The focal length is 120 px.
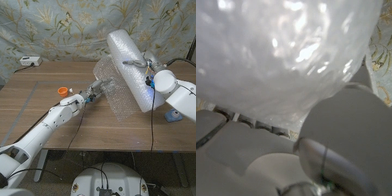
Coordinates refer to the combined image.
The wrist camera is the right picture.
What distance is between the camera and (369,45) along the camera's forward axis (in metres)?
0.54

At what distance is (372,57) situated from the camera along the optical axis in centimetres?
54.2

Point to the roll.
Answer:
[243, 51]

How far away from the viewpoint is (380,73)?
0.56m

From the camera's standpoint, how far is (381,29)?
556 mm

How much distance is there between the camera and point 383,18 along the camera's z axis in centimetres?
56.4

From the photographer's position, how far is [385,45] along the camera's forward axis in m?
0.55
